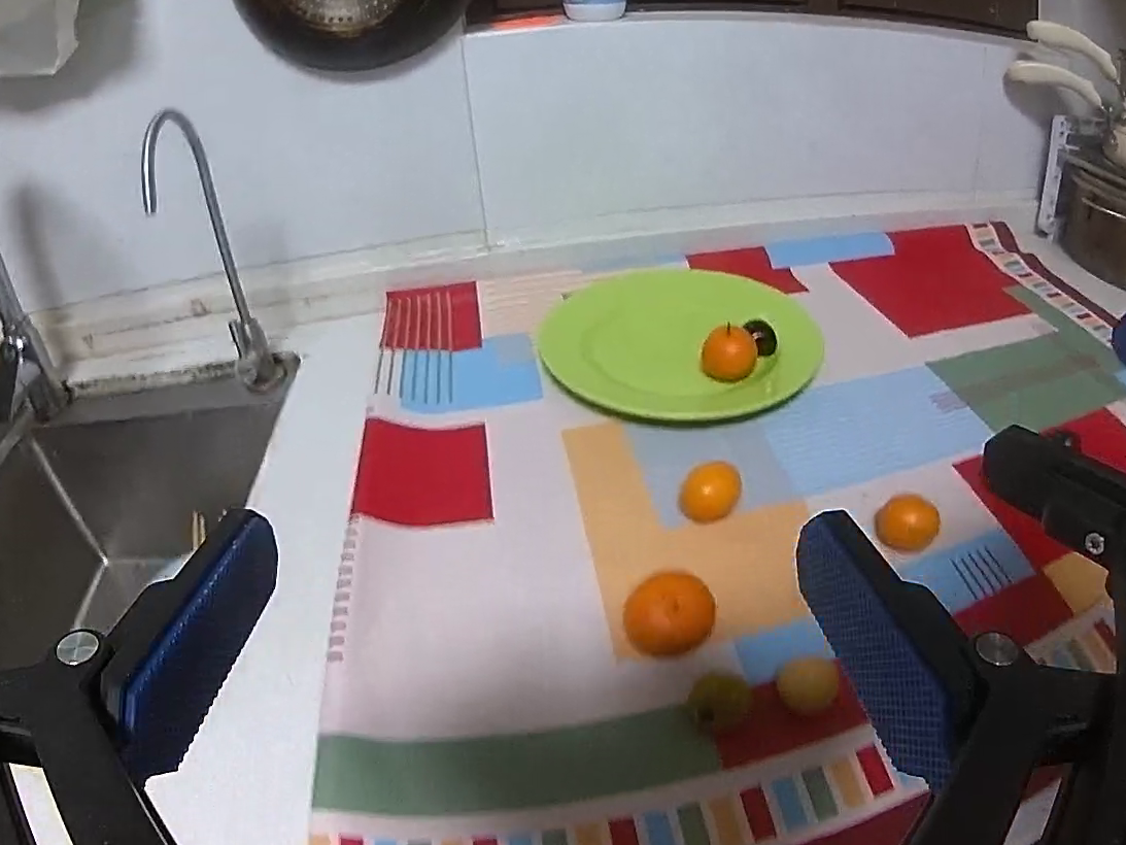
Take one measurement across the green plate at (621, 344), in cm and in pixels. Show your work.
Physical span ~ 21.7 cm
Opposite edges: (537, 345), (822, 345)
Apparent span = 822 - 537 = 285 px
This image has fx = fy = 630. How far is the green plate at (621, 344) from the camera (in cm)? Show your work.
Depth = focal length * physical span / apparent span = 630 * 21.7 / 285 = 48.0 cm
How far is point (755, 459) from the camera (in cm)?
37.1
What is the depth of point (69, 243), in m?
0.539
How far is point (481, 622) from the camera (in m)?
0.287
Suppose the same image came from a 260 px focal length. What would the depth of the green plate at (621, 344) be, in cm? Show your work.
Depth = focal length * physical span / apparent span = 260 * 21.7 / 285 = 19.8 cm
